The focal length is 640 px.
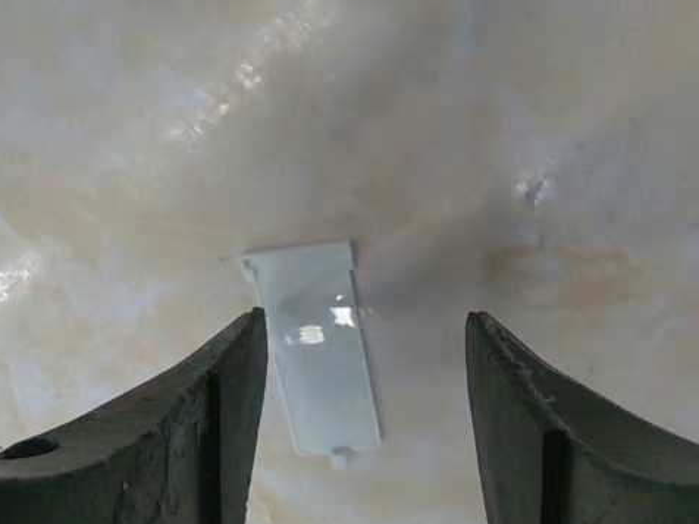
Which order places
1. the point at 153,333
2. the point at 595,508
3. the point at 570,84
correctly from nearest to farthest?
the point at 595,508 → the point at 570,84 → the point at 153,333

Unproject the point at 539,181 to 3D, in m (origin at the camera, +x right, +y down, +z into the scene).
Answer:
(0.044, -0.019, 0.143)

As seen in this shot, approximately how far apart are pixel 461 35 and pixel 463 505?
12.8cm

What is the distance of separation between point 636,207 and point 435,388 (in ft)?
0.222

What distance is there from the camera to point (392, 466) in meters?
0.178

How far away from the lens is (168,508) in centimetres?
8.0

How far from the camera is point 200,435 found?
9.4 cm

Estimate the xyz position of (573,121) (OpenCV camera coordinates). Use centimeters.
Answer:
(4.9, -3.1, 13.7)

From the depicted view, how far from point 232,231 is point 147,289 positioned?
1.10 inches

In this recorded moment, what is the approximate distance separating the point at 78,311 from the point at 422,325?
0.287ft

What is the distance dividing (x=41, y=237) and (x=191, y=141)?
0.046 metres

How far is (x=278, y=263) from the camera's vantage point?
156 millimetres

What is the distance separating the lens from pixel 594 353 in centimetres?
15.9

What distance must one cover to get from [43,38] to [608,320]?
146 millimetres

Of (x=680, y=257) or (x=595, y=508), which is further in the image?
(x=680, y=257)

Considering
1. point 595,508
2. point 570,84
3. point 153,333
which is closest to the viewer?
point 595,508

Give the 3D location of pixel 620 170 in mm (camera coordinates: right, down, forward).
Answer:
(62, -21, 140)

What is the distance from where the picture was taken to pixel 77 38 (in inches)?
5.42

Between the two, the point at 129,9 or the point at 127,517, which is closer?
the point at 127,517

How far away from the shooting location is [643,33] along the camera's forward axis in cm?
12.8

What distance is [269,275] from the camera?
0.515 ft

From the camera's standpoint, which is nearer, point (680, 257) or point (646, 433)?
point (646, 433)

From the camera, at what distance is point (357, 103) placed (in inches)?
5.46
